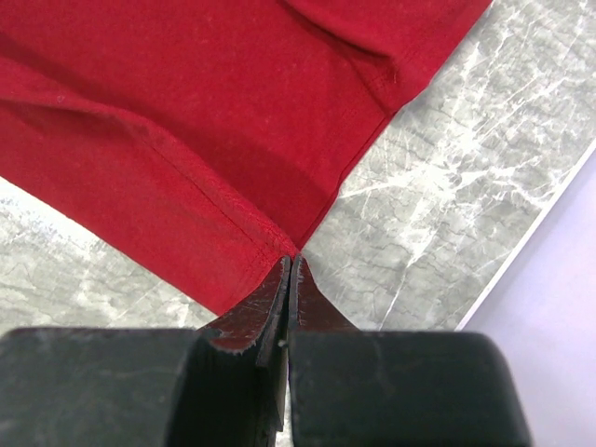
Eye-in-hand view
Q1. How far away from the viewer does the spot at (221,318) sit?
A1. Looks like 0.087 m.

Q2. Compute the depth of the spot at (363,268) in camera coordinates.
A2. The depth is 0.256 m.

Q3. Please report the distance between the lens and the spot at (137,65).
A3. I'd estimate 0.229 m.

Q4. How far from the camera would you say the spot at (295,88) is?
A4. I'd say 0.241 m.

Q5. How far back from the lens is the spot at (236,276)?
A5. Close to 0.239 m.

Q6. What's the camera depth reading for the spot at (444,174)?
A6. 0.258 m or so.

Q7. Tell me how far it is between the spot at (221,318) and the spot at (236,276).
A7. About 0.155 m, straight-line.

